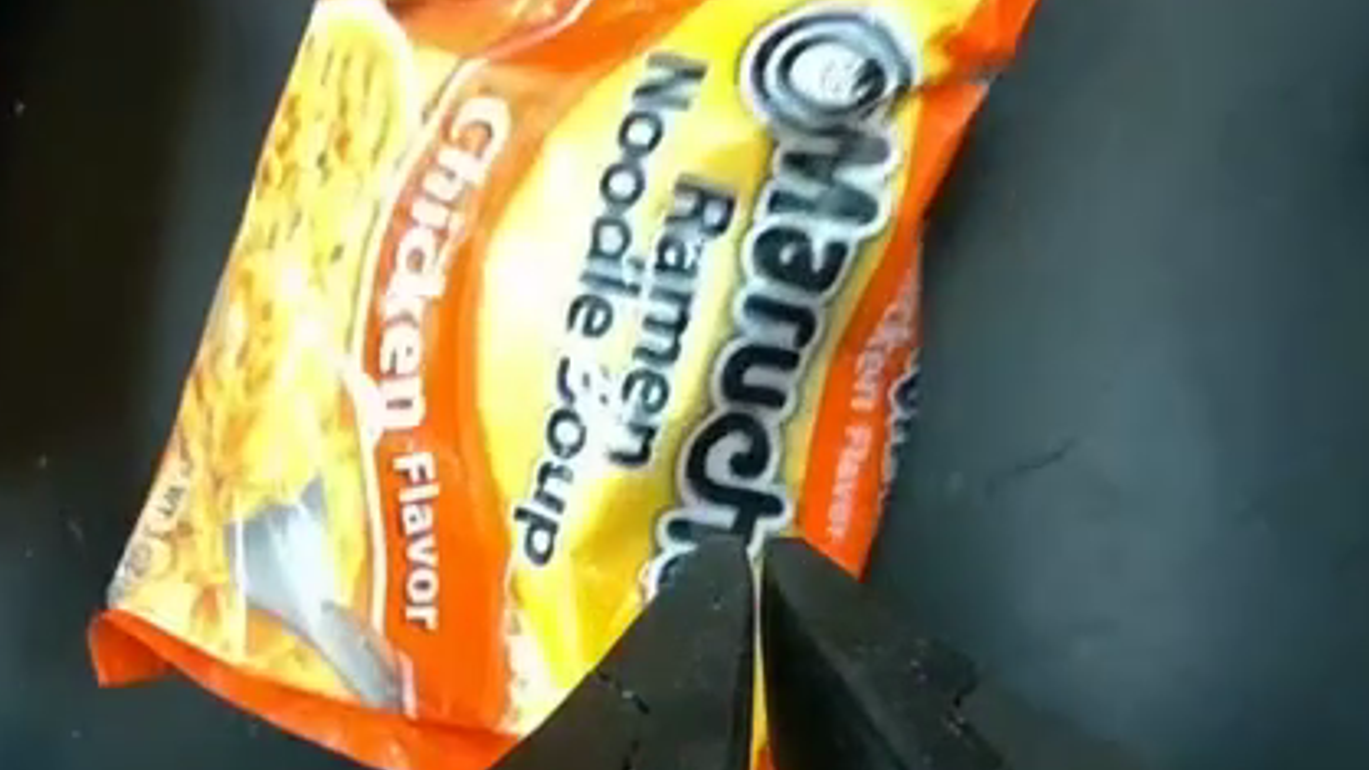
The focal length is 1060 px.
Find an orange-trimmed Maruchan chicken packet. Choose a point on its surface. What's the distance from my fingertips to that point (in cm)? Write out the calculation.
Where the fingertips would meet: at (756, 582), depth ≈ 11.0 cm
Orange-trimmed Maruchan chicken packet: at (558, 368), depth ≈ 13.2 cm
Ahead = object depth − fingertip depth = 13.2 − 11.0 = 2.2 cm
Right of the fingertips ≈ -2.2 cm
Down from the fingertips ≈ -2.3 cm
Total distance = √(ahead² + right² + down²) = √(2.2² + (-2.2)² + (-2.3)²) = 3.9 cm
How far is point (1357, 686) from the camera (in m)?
0.140
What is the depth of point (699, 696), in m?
0.070
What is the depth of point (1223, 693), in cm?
14.3
